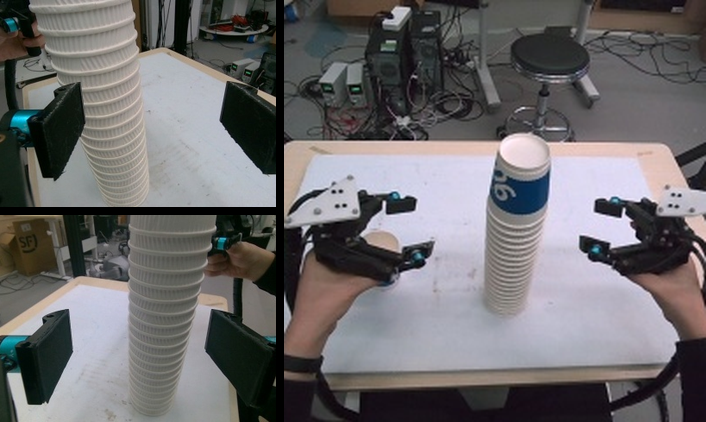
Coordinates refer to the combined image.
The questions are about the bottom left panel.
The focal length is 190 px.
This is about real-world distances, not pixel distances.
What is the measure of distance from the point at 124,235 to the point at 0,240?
2.24 m

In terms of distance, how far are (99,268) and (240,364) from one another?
243.1cm

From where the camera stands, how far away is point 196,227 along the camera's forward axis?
0.15 m

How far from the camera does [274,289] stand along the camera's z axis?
36.7 cm

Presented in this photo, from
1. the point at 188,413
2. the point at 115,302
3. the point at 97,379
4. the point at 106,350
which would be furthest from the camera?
the point at 115,302

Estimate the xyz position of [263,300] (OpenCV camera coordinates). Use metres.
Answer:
(1.275, -0.181, 2.007)

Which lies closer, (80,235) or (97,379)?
(97,379)

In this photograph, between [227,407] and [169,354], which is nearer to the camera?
[169,354]

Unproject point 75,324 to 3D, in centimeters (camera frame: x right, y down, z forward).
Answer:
(-16.8, 1.7, 49.0)

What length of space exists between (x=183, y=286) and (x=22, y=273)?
2.78 meters

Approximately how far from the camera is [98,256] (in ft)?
9.35

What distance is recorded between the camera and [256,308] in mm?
1877

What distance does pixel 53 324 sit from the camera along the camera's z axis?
0.08m

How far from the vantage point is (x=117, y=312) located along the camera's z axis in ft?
1.79

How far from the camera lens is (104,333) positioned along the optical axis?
18.17 inches

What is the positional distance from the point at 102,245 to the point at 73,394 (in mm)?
3538

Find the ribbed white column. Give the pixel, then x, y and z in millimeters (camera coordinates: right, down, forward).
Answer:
(164, 322), at (26, 4, 195)

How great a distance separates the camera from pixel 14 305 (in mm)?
1730
